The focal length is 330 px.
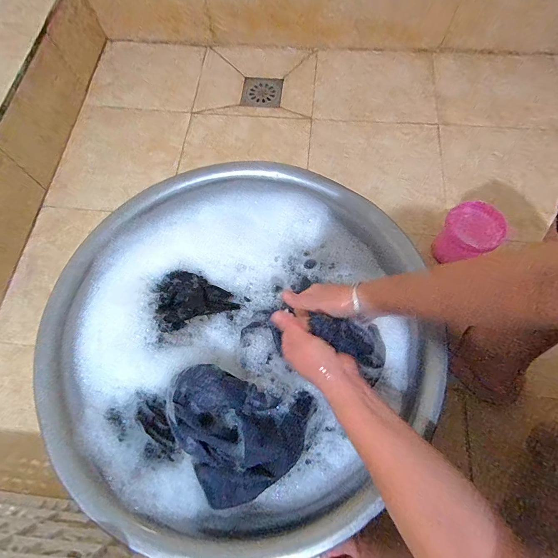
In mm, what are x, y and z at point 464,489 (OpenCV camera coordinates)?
(154, 175, 272)

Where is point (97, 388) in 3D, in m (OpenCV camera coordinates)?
(-0.254, 0.153, 0.459)

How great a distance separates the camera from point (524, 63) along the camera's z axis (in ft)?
2.792

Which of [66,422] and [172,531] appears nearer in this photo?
[172,531]

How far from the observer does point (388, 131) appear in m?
0.789

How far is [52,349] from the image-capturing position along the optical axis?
0.452 metres

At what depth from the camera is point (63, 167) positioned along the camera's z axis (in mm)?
771

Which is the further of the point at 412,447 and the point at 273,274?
the point at 273,274

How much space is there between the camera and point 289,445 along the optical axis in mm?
417

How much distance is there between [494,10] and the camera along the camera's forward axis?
30.43 inches

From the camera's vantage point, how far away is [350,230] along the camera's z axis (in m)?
0.548

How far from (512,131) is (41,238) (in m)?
1.091

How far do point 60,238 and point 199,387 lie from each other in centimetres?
52.3

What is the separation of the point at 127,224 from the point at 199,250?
121 millimetres

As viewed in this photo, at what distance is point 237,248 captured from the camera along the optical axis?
548 millimetres

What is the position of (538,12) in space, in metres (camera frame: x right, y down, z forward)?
(0.602, -0.619, 0.760)

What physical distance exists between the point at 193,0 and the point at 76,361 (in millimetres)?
909

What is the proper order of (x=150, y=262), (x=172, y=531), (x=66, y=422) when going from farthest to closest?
(x=150, y=262)
(x=66, y=422)
(x=172, y=531)

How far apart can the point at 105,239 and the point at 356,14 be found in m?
0.833

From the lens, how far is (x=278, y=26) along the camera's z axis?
862 millimetres

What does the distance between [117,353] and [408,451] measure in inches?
15.37

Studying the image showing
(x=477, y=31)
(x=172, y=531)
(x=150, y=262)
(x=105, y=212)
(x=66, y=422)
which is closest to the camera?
(x=172, y=531)

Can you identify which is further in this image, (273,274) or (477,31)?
(477,31)
